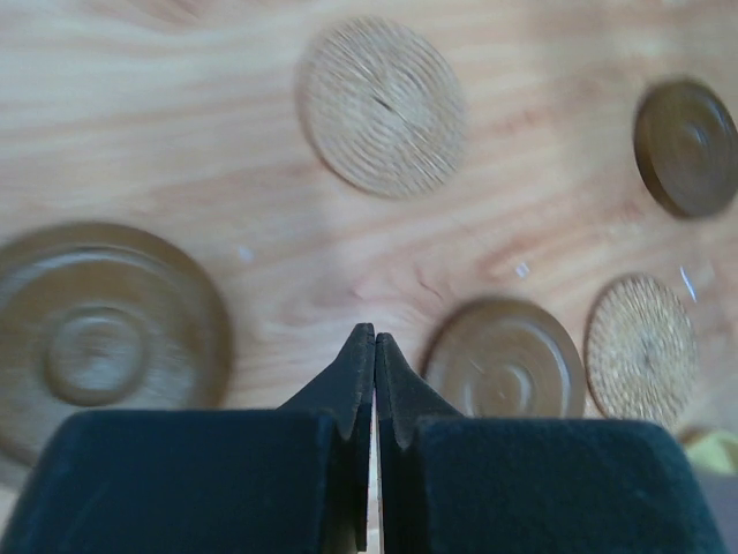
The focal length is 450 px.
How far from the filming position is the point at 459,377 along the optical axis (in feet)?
0.829

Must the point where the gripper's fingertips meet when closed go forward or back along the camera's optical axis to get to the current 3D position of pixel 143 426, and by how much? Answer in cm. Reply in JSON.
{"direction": "back", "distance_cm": 11.6}

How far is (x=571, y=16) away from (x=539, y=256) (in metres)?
0.177

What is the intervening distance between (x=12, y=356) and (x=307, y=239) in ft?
0.427

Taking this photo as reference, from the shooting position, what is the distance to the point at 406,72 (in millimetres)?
258

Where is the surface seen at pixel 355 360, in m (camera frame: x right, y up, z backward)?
(-0.005, -0.019, -0.109)

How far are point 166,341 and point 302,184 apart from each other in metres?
0.099

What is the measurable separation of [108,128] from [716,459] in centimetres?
43.4

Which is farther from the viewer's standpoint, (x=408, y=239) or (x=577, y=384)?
(x=577, y=384)

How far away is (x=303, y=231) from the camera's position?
0.227 m

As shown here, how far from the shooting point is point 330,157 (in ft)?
0.770

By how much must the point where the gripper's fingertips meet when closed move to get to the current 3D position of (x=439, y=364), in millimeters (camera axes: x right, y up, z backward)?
(36, -27, -99)

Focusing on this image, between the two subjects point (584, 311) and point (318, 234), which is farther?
point (584, 311)

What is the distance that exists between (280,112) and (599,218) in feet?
0.719

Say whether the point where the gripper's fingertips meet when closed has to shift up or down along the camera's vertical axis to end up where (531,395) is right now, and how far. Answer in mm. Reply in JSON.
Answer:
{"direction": "down", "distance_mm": 50}

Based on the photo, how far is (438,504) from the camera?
1.19 inches

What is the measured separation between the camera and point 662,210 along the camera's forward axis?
1.089 ft

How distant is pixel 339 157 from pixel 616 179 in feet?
0.667

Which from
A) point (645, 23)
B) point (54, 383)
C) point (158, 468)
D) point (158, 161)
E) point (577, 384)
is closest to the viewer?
point (158, 468)

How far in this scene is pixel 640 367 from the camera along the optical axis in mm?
309

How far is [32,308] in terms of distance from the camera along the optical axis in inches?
6.92

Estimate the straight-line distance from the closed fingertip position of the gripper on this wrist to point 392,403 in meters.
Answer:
0.066

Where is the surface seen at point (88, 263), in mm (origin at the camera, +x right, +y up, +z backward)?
(-119, 7, -184)

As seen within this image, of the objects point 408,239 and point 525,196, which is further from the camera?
point 525,196

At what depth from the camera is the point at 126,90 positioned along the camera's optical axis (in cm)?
20.2

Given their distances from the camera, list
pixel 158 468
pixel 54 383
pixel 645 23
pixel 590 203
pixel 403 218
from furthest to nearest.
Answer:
pixel 645 23
pixel 590 203
pixel 403 218
pixel 54 383
pixel 158 468

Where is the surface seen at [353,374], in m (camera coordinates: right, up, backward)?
(-0.005, -0.021, -0.099)
